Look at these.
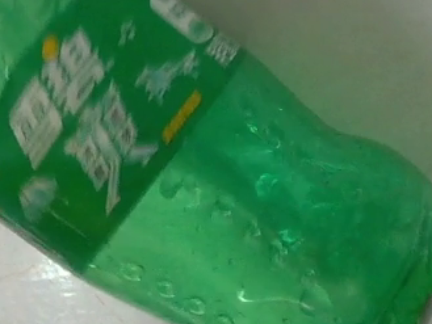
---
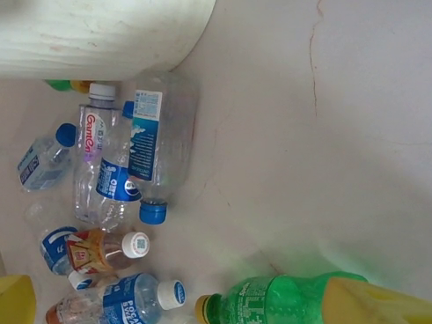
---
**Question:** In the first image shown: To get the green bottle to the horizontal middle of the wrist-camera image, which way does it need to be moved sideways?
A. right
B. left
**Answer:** A.

